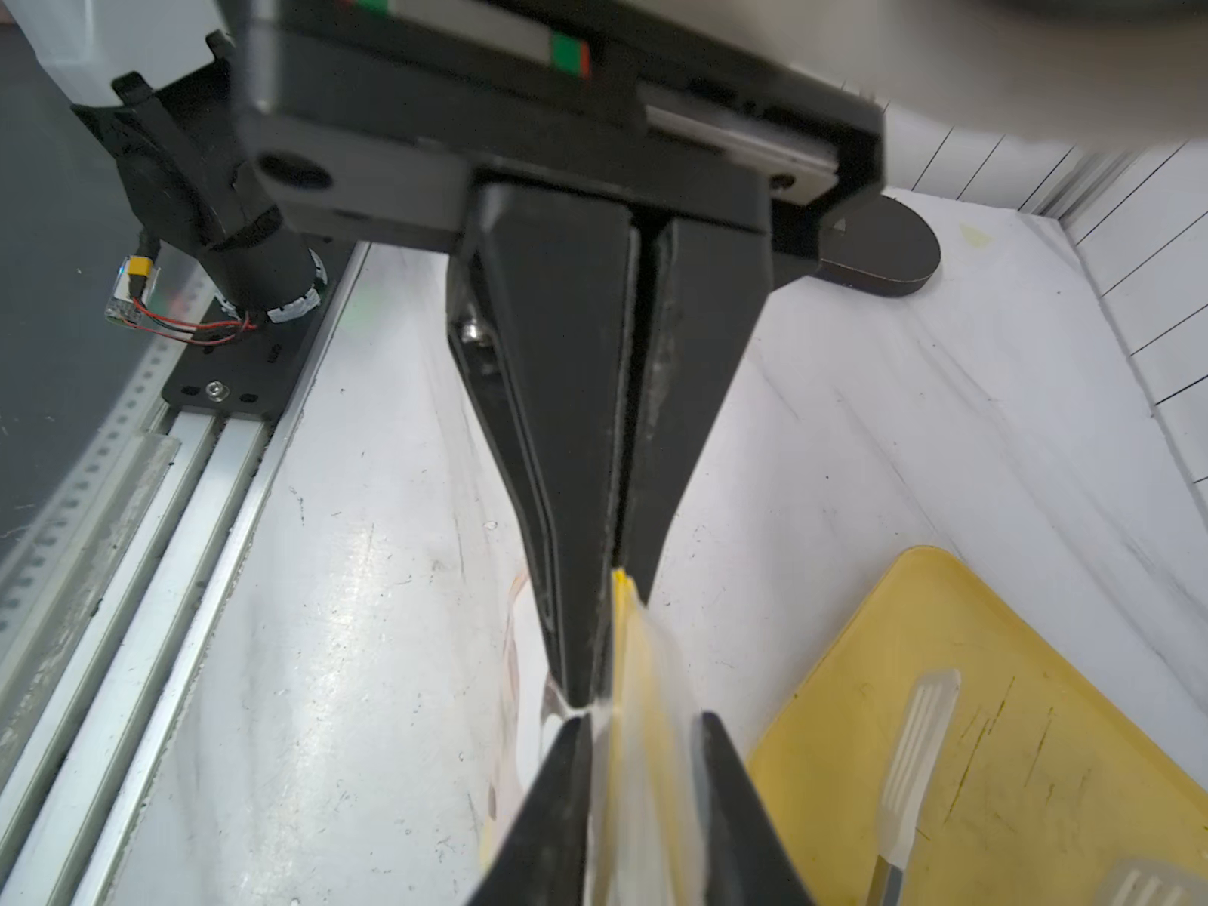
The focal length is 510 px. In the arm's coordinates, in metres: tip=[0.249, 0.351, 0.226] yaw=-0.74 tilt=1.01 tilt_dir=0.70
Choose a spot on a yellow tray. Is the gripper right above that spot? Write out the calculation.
Yellow tray: pixel (1055, 794)
Going straight down, the gripper lands at: (643, 743)
Gap right in the picture ≈ 0.293 m
Gap up in the picture ≈ -0.012 m
Picture right, in the arm's axes = (cos(yaw), sin(yaw)) = (cos(-0.74), sin(-0.74)) = (0.738, -0.674)
Picture up, in the arm's axes = (-sin(yaw), cos(yaw)) = (0.674, 0.738)
Move = gap right × picture right + gap up × picture up = 0.293 × (0.738, -0.674) + (-0.012) × (0.674, 0.738) = (0.208, -0.206) m
Target = tip + move = (0.249, 0.351) + (0.208, -0.206) = (0.457, 0.145) m
Length of the move = √(0.208² + (-0.206)²) = 0.293 m
Lined up (within 0.02 m)? 0.293 ≥ 0.02, so no
